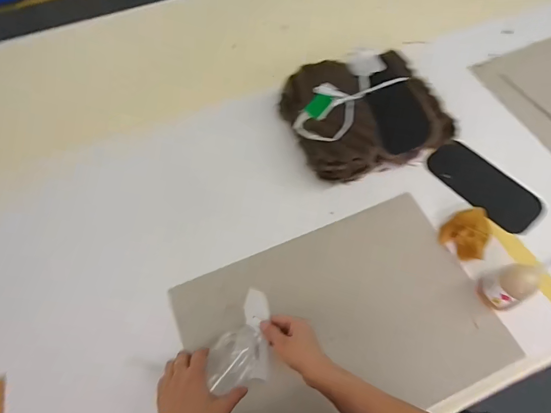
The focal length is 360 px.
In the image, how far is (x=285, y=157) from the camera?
3.381 feet

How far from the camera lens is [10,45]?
95.8 centimetres

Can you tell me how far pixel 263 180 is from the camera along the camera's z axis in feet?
3.357

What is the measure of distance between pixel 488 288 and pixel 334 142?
388mm

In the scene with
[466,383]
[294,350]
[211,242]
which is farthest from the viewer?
[211,242]

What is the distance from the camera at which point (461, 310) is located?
0.672 metres

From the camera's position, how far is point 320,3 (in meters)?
1.015

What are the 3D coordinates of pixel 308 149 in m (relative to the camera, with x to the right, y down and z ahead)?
(0.070, -0.121, 0.762)

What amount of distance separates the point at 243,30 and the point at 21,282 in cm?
82.7

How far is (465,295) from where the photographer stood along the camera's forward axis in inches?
26.81

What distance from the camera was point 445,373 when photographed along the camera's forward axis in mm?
629

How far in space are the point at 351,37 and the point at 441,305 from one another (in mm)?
789

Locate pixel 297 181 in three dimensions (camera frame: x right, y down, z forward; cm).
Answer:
(6.4, -7.4, 104.0)

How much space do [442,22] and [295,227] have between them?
0.719 m

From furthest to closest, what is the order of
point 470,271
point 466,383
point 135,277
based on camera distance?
point 135,277 → point 470,271 → point 466,383

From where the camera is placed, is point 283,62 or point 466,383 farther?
point 283,62

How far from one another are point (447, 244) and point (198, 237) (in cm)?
59.6

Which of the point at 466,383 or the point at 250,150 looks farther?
the point at 250,150

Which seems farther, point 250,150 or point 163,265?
point 250,150

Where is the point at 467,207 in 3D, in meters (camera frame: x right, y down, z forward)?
(0.401, 0.003, 0.751)

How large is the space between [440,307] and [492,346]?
0.331 feet

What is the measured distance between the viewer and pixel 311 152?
756 millimetres

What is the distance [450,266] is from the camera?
2.317 feet
